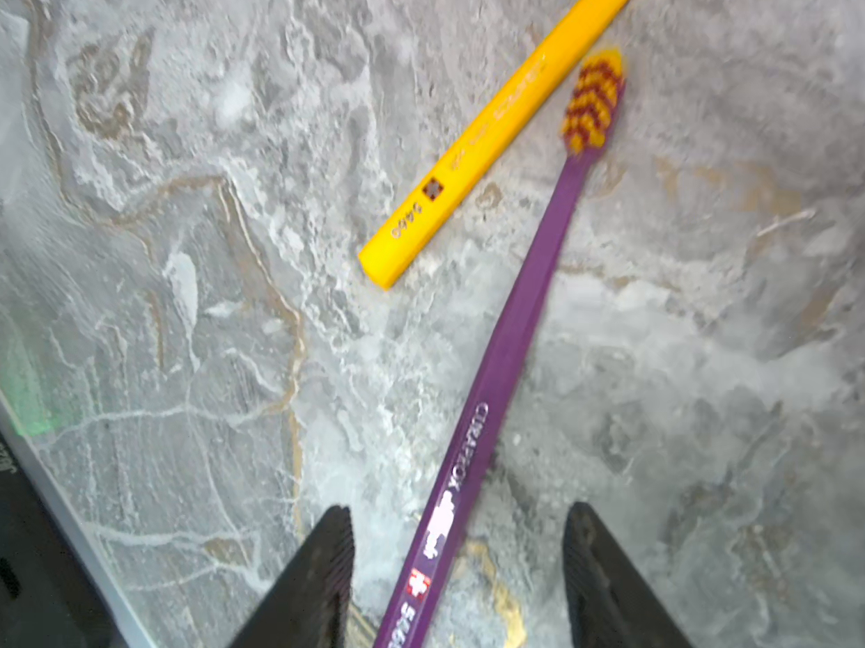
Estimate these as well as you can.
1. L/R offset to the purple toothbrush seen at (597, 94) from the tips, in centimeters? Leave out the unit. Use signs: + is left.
-3.6
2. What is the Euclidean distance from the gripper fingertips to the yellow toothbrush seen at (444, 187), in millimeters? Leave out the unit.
87
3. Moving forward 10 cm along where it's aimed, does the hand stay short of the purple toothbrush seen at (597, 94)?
No.
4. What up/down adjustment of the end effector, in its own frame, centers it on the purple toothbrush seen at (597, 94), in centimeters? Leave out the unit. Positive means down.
-7.1
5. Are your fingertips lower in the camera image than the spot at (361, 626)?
No.
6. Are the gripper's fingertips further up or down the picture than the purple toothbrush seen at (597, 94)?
Down.
